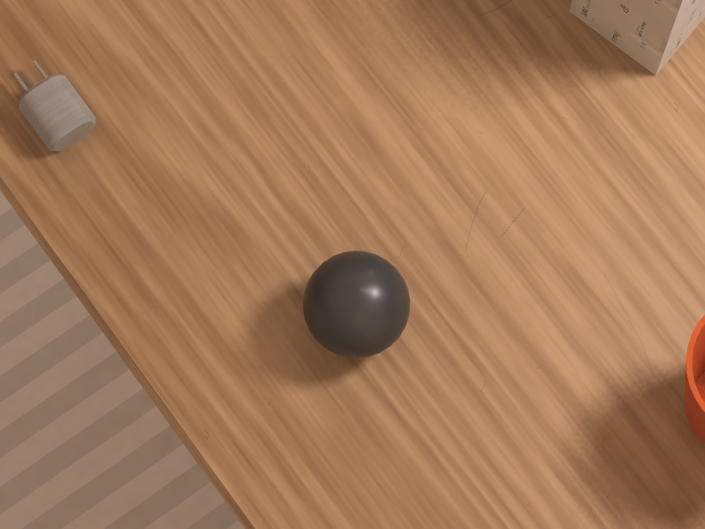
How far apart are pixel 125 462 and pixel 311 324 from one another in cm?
94.6

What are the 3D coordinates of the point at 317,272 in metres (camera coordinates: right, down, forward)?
(-0.018, 0.004, 1.147)

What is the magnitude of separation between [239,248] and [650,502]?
0.852ft

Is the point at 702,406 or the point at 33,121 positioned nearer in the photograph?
the point at 702,406

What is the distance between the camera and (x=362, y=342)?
44.74 inches

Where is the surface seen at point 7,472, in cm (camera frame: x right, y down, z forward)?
(-32.3, 19.4, 205.5)

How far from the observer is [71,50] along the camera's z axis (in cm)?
123.2

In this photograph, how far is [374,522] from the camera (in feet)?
3.771

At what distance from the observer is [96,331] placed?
209.8 cm

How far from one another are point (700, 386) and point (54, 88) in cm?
38.5

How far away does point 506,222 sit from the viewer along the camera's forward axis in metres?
1.202

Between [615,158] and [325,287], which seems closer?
[325,287]

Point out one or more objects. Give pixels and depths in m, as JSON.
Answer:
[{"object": "ball", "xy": [356, 304], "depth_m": 1.128}]

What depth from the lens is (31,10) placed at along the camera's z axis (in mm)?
1239

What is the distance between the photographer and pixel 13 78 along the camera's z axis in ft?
4.023

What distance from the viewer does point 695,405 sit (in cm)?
110.3

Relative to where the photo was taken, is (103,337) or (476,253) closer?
(476,253)

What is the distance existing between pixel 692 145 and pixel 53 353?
100.5 centimetres
